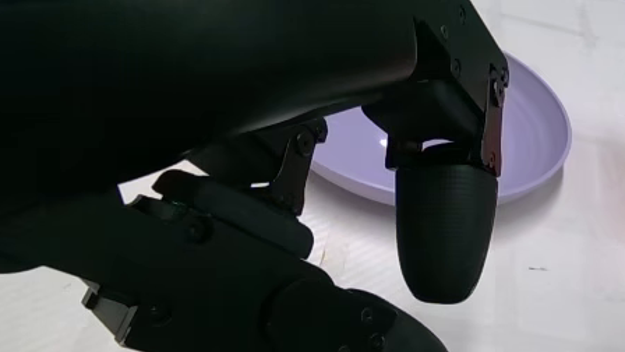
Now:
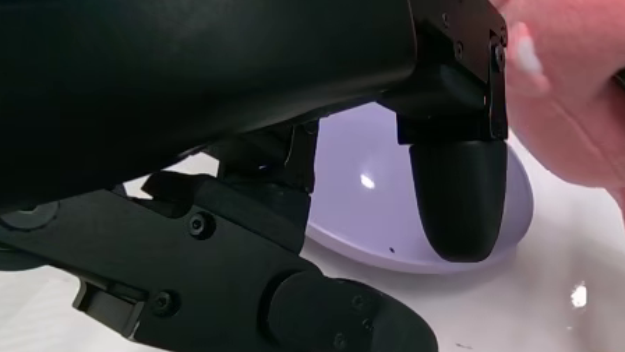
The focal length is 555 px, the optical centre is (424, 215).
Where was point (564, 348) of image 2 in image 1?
out of view
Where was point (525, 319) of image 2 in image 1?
[589, 232]
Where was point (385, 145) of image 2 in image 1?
hidden
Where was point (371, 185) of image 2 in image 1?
hidden
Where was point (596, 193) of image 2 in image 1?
out of view
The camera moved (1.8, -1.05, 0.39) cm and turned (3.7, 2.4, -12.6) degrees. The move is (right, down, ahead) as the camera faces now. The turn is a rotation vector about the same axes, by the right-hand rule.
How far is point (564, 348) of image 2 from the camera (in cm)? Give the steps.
Match in image 1: out of view, so can't triangulate
Depth by eye ≈ 32.5 cm
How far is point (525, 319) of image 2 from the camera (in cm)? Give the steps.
Match in image 1: (589, 232)
Lens distortion: small
Corrected for the turn = (589, 232) rotated by (-3.7, -2.4, 12.6) degrees = (554, 300)
Shift in x = 554 − 525 = 29 px
Pixels from centre = 554 − 424 = 130 px
Depth = (focal length × move right − pixels from centre × move ahead) ÷ shift = (555 × 1.8 − 130 × 0.39) ÷ 29 = (999 − 50.7) ÷ 29 = 948.3 ÷ 29 = 32.7 cm
